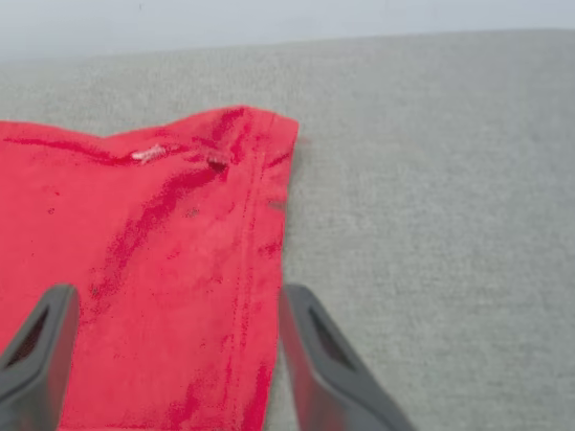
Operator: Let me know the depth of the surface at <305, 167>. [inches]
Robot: 10.1 in
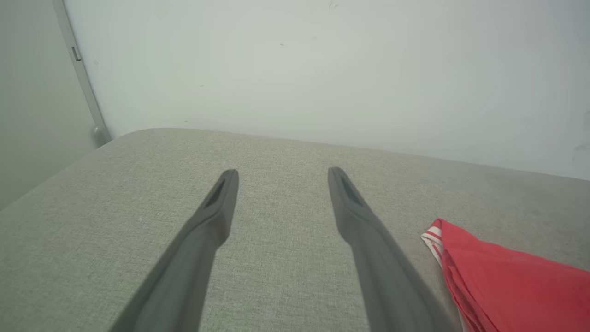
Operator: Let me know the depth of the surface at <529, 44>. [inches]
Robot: 19.1 in
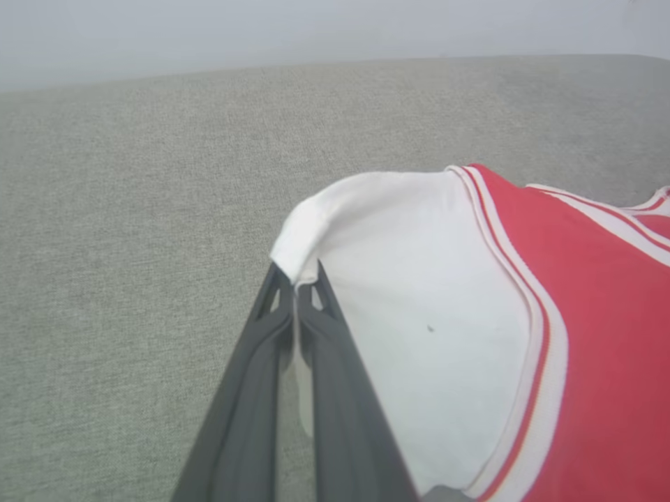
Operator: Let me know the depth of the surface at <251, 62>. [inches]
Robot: 18.8 in
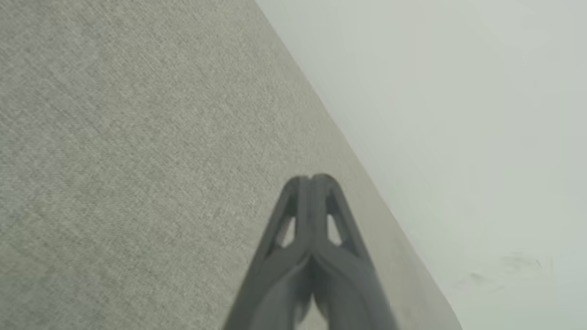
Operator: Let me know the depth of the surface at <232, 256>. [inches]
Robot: 9.7 in
